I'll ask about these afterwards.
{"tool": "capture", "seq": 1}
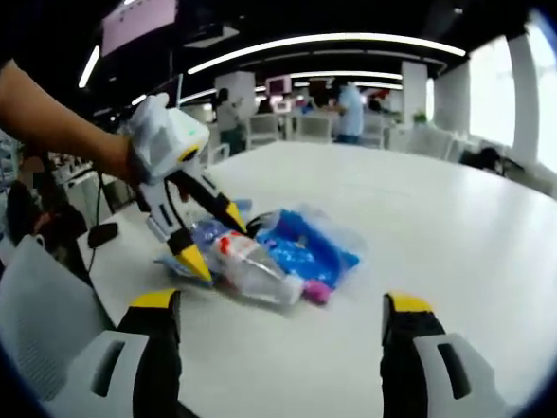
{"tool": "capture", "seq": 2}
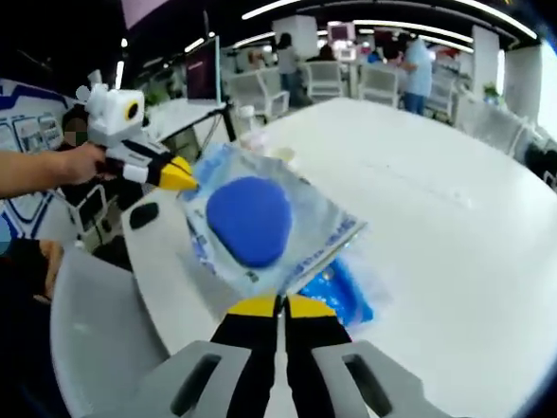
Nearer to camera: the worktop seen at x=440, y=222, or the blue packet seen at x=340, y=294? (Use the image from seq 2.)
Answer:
That would be the blue packet.
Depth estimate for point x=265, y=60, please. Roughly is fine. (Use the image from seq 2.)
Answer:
Maybe 4.1 m.
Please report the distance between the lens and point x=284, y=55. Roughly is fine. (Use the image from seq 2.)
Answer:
Point x=284, y=55 sits about 2.7 m away.
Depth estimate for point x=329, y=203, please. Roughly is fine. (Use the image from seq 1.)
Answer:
Point x=329, y=203 sits about 0.4 m away.
